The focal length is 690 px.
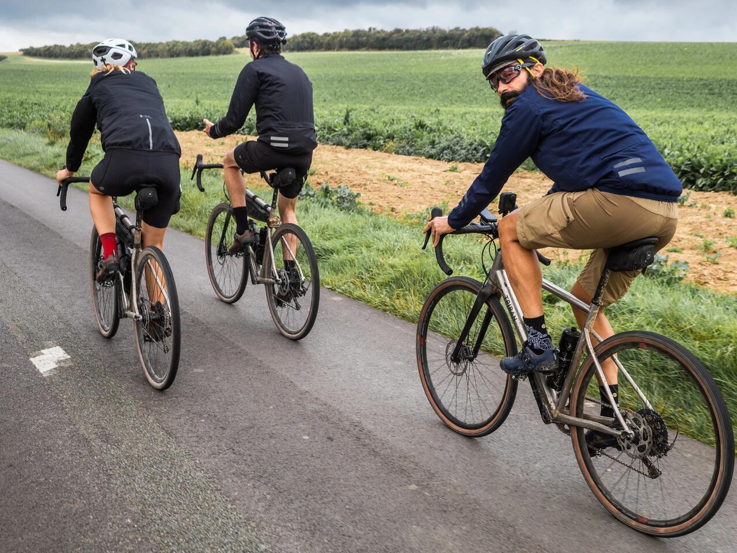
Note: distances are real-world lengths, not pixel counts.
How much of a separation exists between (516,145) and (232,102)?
2869 millimetres

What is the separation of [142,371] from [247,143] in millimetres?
1867

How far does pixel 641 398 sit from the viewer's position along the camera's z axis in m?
2.73

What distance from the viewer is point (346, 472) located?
10.7 ft

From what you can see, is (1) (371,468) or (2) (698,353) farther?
(2) (698,353)

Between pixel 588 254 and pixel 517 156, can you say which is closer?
pixel 517 156

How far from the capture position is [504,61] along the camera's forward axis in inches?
118

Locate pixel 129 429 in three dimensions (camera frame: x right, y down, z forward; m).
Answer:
(-1.25, 0.80, 3.74)

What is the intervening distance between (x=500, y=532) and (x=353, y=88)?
49768mm

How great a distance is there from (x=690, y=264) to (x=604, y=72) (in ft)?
171

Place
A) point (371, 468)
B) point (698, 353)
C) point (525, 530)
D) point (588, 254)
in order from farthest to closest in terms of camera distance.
point (588, 254)
point (698, 353)
point (371, 468)
point (525, 530)

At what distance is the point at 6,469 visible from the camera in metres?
3.32

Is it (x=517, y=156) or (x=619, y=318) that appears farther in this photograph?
(x=619, y=318)

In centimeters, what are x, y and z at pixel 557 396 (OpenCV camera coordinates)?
(87, 55, 314)

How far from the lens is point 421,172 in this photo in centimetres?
1473

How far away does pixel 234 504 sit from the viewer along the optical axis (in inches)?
119

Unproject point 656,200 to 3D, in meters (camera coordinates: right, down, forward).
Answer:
(1.16, -0.31, 2.73)

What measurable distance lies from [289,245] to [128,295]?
114 cm

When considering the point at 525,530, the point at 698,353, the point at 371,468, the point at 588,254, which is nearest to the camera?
the point at 525,530

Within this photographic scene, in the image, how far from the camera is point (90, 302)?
609 centimetres

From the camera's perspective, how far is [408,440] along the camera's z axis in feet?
11.8

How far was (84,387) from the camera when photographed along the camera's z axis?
431 centimetres

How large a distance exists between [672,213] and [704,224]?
25.4ft
